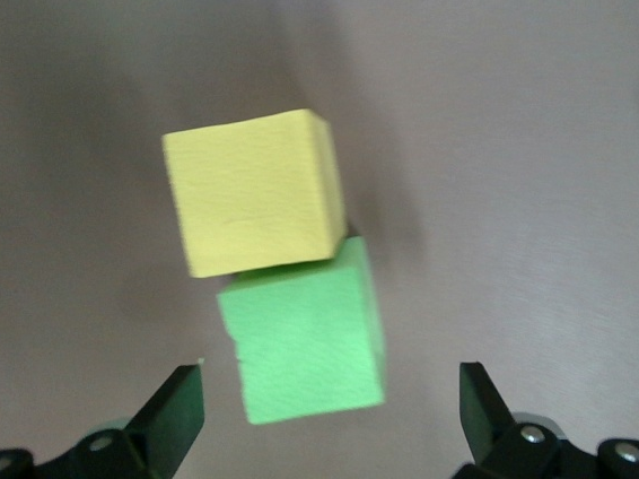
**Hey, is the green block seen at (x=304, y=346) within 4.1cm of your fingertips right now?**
yes

